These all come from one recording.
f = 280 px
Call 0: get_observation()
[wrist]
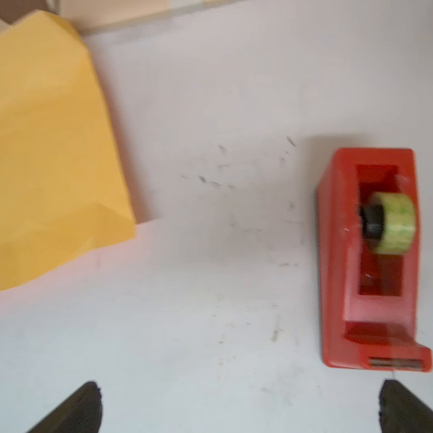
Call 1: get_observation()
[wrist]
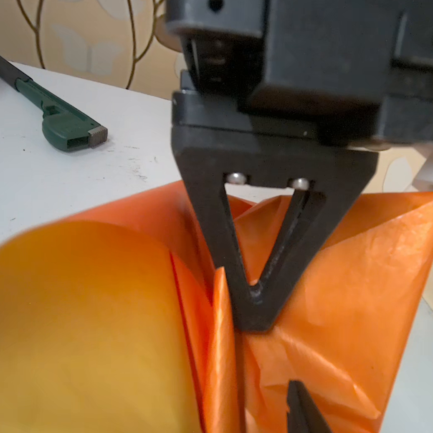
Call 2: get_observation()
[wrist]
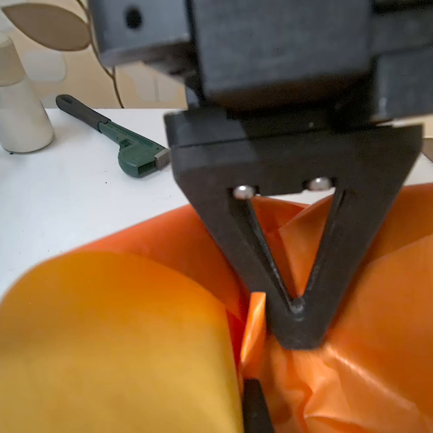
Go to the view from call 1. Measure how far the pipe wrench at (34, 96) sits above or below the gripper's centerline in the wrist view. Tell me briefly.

7.9 centimeters up relative to the gripper axis.

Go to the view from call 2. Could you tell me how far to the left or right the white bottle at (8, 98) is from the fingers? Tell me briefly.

Around 26.2 centimeters to the left.

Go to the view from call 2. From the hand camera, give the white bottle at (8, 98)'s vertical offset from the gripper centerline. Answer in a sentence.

I'd say 7.7 centimeters up.

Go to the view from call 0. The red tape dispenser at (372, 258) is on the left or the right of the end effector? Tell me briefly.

Going by the photo, right.

